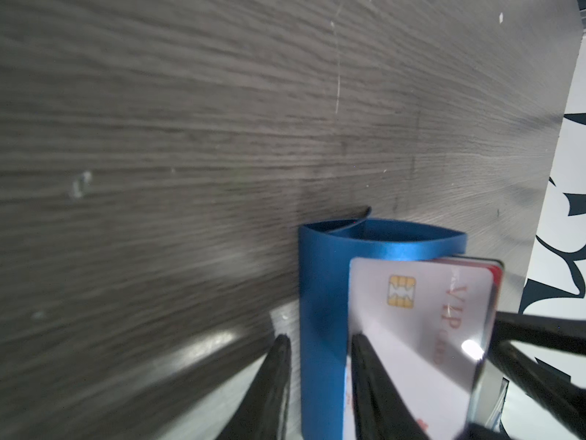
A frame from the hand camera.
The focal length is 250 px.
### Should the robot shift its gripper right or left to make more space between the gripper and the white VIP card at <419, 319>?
left

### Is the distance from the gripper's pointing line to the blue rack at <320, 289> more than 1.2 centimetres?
yes

